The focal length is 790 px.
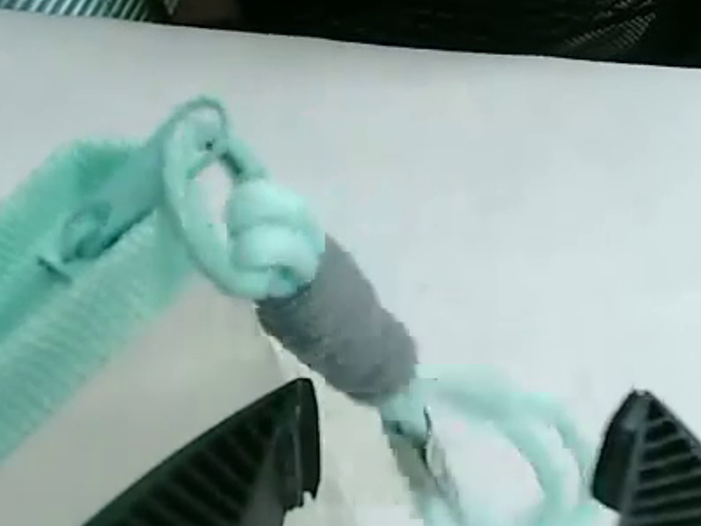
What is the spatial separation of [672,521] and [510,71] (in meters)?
0.34

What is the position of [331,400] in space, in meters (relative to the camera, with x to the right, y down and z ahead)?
(-0.008, 0.055, 0.316)

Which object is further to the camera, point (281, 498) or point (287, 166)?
point (287, 166)

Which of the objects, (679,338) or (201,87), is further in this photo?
(201,87)

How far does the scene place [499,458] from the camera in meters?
0.29

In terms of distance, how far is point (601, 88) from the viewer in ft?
1.29

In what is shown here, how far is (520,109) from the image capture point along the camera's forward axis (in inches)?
15.41

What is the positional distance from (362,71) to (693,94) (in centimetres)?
16.3

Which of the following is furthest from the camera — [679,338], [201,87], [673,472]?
[201,87]

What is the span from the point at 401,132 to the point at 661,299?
0.15 m

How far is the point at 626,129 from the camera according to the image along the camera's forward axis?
0.38 m

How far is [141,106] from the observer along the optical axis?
42.4cm

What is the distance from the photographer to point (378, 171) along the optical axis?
1.249ft

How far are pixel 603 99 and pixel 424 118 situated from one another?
0.286 feet

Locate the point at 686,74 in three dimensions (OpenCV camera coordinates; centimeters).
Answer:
(16.4, -9.2, 39.1)

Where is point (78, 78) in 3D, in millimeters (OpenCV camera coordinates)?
(-148, -100, 442)

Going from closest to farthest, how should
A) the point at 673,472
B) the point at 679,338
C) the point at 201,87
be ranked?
the point at 673,472
the point at 679,338
the point at 201,87

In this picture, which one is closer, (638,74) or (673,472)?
(673,472)

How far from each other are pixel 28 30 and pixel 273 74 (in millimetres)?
155

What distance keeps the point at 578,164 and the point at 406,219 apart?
0.08 meters

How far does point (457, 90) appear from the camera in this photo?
1.326 ft

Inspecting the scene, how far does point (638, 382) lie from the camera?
0.993 ft

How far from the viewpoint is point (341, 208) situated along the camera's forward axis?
1.215ft
